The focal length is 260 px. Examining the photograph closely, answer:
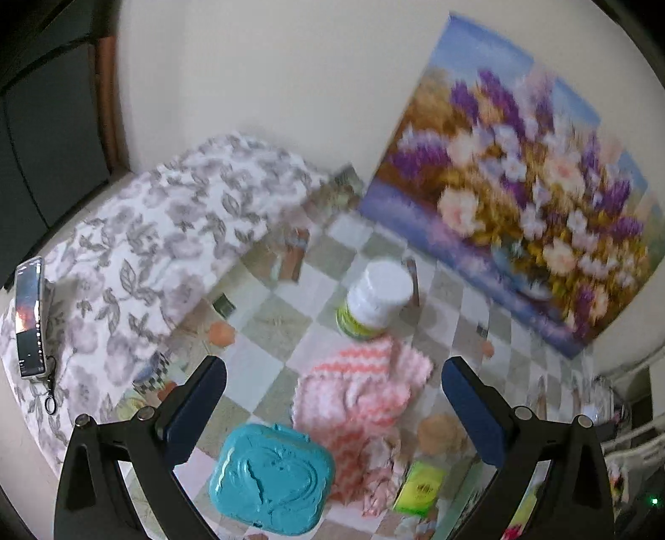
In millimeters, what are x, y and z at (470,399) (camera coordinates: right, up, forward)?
(51, -47, 76)

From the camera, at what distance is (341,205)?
1.458 ft

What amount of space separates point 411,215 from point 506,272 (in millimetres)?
199

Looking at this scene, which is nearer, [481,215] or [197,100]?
[481,215]

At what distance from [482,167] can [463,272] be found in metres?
0.186

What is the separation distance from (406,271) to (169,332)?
252mm

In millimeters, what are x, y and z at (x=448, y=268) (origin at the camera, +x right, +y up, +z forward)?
(203, 4, 424)

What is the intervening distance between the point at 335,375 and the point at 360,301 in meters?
0.086

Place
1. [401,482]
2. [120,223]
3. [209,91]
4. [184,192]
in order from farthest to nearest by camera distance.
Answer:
1. [209,91]
2. [184,192]
3. [120,223]
4. [401,482]

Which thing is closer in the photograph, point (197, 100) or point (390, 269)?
point (390, 269)

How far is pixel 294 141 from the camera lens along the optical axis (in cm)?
51.4

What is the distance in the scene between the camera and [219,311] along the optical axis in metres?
0.270

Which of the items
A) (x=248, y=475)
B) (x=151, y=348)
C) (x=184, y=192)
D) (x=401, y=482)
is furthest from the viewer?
(x=184, y=192)

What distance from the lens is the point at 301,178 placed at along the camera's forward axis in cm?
47.1

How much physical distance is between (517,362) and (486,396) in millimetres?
391

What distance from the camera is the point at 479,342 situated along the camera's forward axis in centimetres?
34.6

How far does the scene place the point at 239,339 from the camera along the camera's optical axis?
0.267 m

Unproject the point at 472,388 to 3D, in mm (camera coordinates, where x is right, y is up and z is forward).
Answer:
(51, -42, 76)

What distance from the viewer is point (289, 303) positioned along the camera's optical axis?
1.025ft

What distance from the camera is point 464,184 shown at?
347mm

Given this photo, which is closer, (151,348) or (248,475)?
(248,475)

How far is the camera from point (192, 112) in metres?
0.577

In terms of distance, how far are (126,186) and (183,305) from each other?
0.310 m
